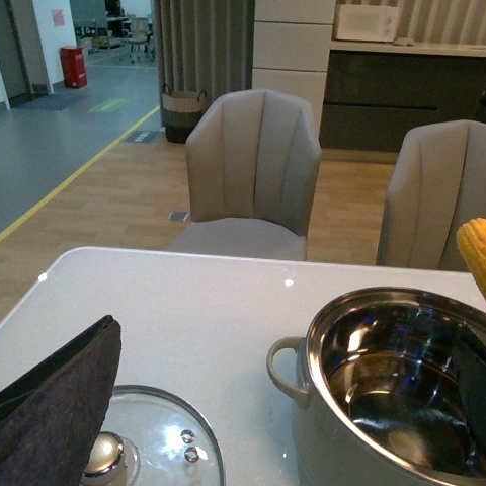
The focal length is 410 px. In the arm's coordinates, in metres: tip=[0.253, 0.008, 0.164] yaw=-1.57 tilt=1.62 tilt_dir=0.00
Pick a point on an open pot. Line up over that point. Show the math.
Open pot: at (370, 302)
Where the gripper would land: below the image
Offset right in the image ≈ 0.140 m
Offset up in the image ≈ 0.308 m
Image right, in the arm's axes = (cos(yaw), sin(yaw)) = (cos(-1.57), sin(-1.57)) = (0.001, -1.000)
Image up, in the arm's axes = (-sin(yaw), cos(yaw)) = (1.000, 0.001)
Move = offset right × image right + offset up × image up = 0.140 × (0.001, -1.000) + 0.308 × (1.000, 0.001) = (0.308, -0.140) m
New position = tip + move = (0.253, 0.008) + (0.308, -0.140) = (0.561, -0.132) m
Length of the move = √(0.308² + (-0.140)²) = 0.338 m
Lined up to begin with (within 0.02 m)? 0.338 ≥ 0.02, so no
